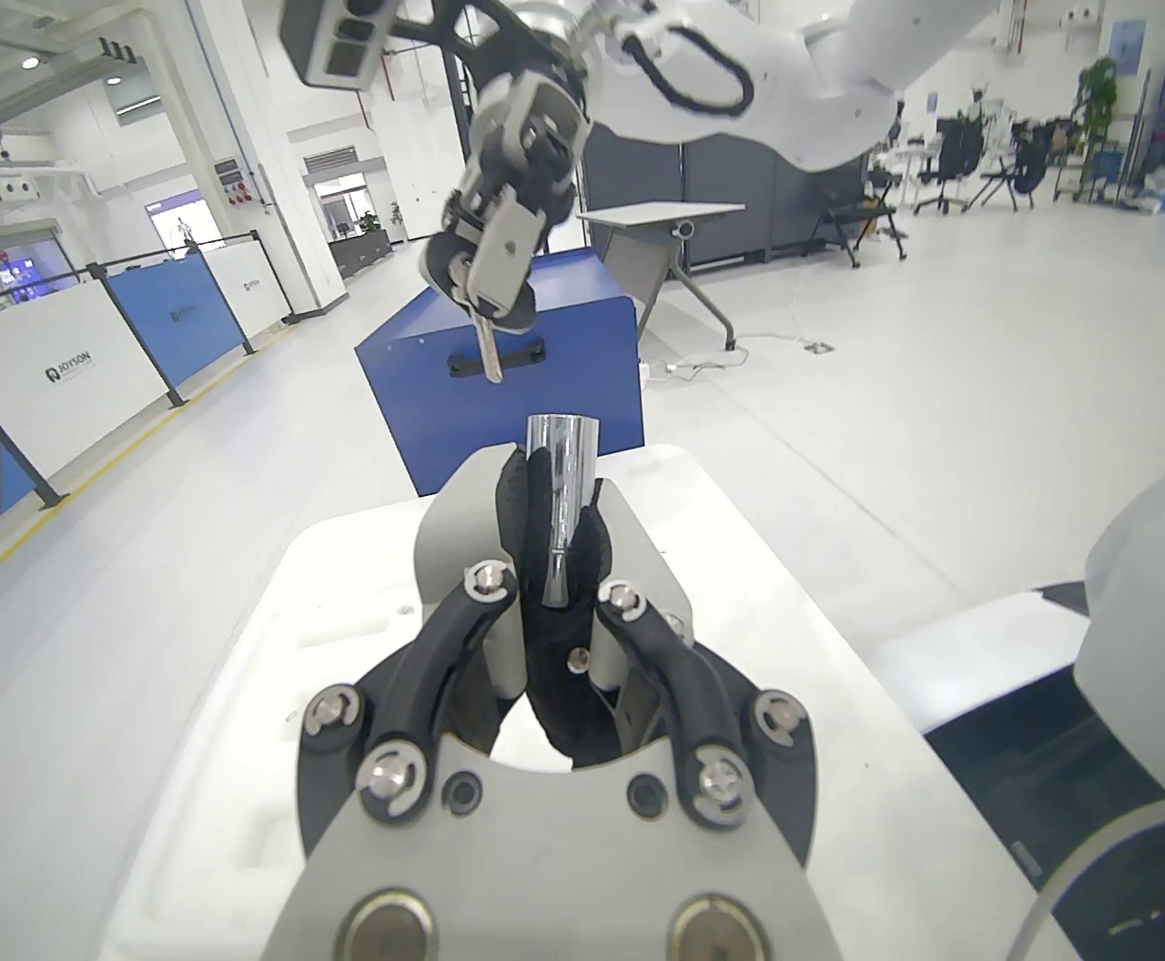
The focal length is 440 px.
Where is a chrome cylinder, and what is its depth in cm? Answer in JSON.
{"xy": [568, 439], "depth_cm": 11.4}
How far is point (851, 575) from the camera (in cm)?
116.0
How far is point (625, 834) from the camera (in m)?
0.056
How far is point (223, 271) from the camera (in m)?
4.446
